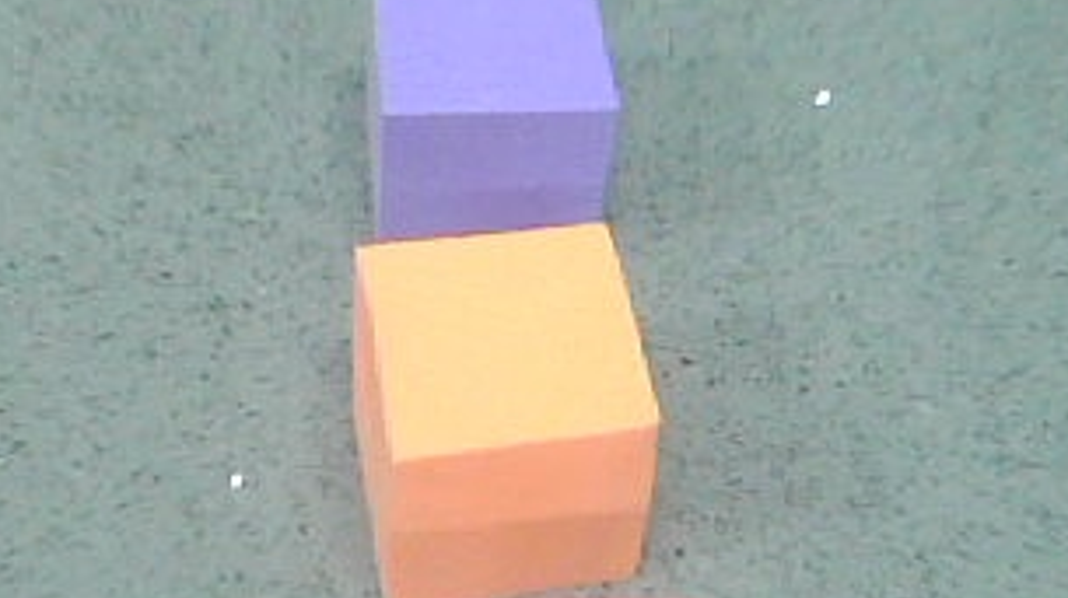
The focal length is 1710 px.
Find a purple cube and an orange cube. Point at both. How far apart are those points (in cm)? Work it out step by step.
Purple cube: pixel (495, 99), depth: about 43.1 cm
Orange cube: pixel (502, 393), depth: about 36.1 cm
Difference across the image: about 6.2 cm
Depth difference = 43.1 - 36.1 = 7.0 cm
Total distance = sqrt(difference across the image^2 + depth difference^2) = sqrt(6.2^2 + 7.0^2) = 9.4 cm
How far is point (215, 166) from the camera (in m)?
0.486
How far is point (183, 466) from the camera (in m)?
0.414
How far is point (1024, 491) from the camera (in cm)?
43.1
